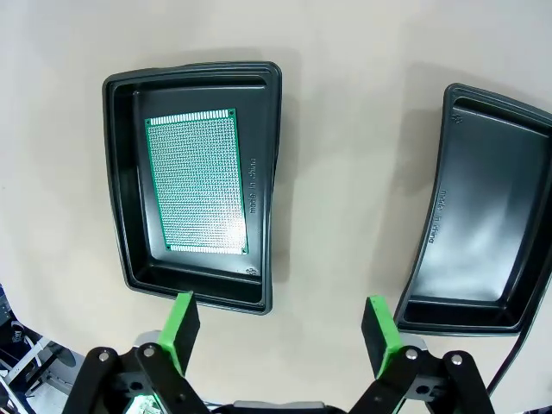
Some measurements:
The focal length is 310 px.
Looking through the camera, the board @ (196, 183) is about 245 millimetres away.
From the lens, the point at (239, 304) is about 248 millimetres away.
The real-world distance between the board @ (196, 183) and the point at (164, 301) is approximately 139 millimetres.
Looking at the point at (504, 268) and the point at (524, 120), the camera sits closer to the point at (524, 120).
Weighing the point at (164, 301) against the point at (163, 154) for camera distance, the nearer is the point at (163, 154).
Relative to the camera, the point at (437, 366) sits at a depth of 94 millimetres.
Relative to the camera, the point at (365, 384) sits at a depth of 295 millimetres.
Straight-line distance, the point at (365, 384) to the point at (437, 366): 243 millimetres.
